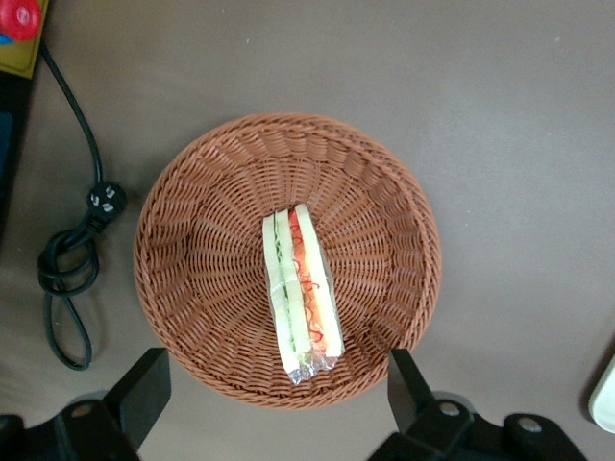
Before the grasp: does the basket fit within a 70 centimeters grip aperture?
yes
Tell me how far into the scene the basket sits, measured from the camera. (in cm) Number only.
37.6
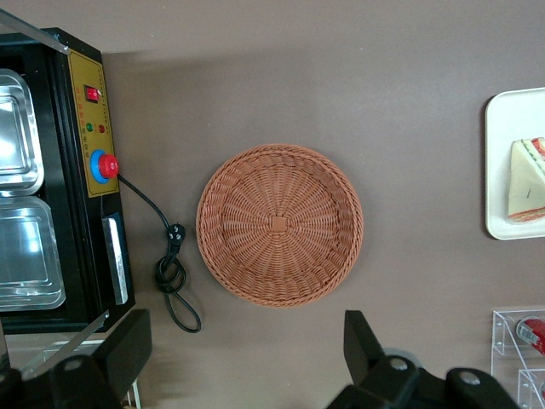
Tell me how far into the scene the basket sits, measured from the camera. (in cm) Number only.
61.3
